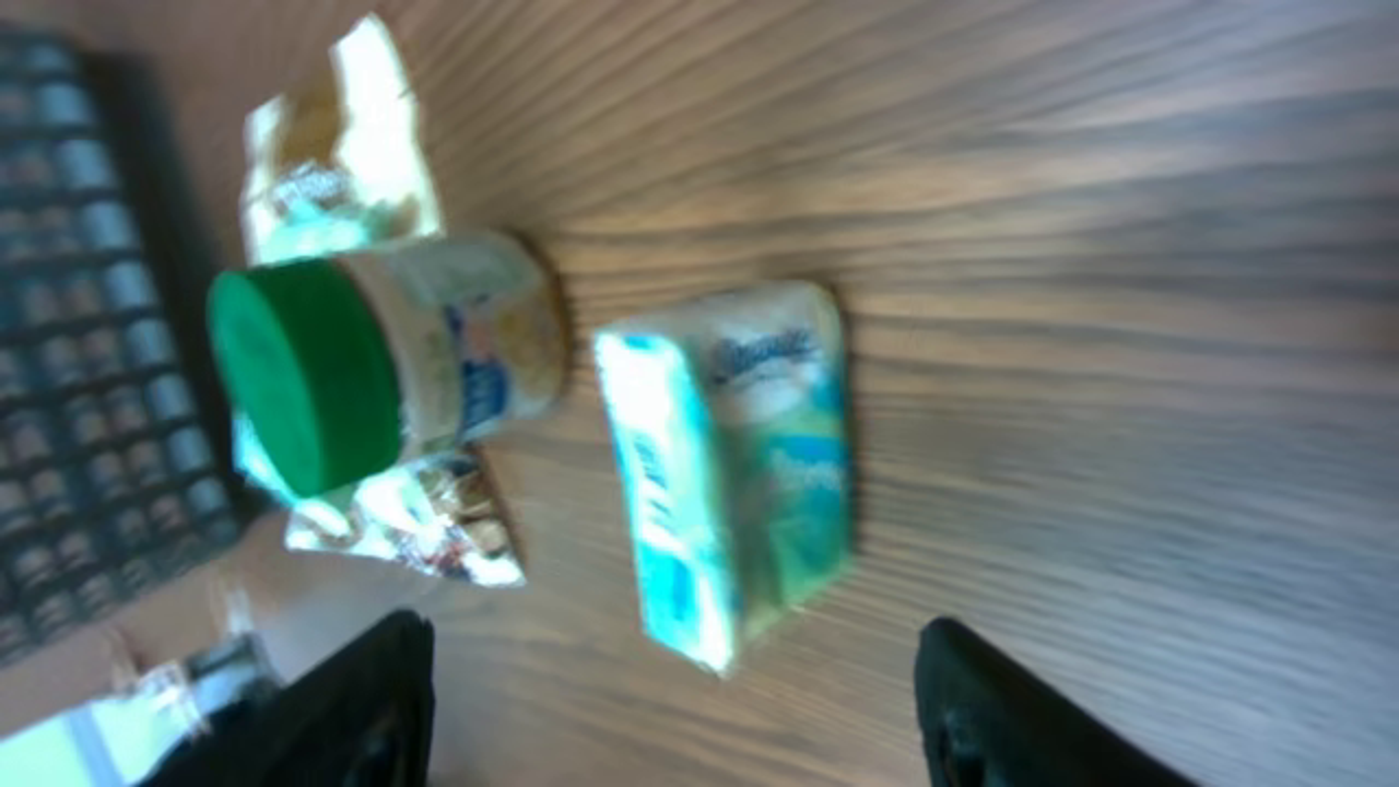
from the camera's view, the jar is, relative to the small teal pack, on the left.
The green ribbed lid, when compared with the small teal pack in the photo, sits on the left.
